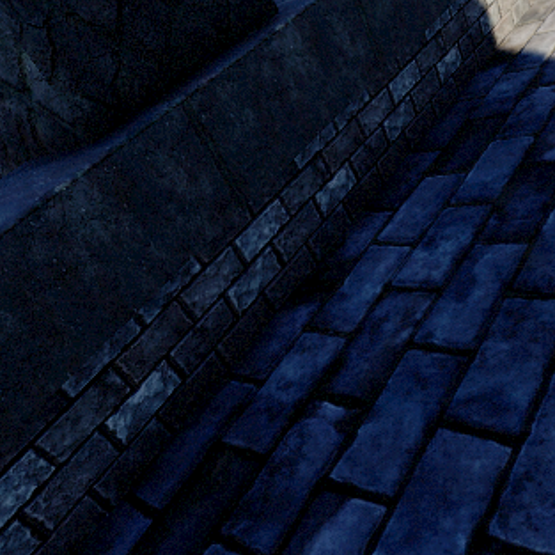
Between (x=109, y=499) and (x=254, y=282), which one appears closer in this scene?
(x=109, y=499)

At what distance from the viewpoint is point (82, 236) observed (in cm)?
213

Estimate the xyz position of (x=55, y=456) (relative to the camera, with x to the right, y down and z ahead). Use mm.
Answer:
(-777, 644, 2091)

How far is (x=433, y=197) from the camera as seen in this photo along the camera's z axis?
2.96 meters

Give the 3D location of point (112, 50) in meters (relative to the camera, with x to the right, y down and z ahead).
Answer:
(-0.67, -0.94, 2.49)

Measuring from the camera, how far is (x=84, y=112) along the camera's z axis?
95.3 inches

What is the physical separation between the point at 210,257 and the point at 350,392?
0.87 meters

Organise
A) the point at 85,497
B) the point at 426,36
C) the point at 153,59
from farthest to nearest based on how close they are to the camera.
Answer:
the point at 426,36 → the point at 153,59 → the point at 85,497

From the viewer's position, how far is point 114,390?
7.34ft

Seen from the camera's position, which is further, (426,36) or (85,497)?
(426,36)

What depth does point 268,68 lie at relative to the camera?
2.71 m

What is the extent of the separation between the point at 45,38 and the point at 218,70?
67cm

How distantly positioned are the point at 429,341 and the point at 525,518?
820mm

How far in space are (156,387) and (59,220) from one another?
0.76 meters

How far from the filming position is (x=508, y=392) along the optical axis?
1748mm

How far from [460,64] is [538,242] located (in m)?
2.15

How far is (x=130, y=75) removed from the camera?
2545mm

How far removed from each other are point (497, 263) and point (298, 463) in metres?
1.14

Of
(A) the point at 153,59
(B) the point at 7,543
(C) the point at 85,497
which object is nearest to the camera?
(B) the point at 7,543

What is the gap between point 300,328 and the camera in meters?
2.58

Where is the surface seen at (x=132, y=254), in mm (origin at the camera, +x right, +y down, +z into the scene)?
(-546, -83, 2262)

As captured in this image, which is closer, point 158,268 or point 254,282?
point 158,268

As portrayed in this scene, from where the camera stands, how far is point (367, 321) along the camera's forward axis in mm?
2426
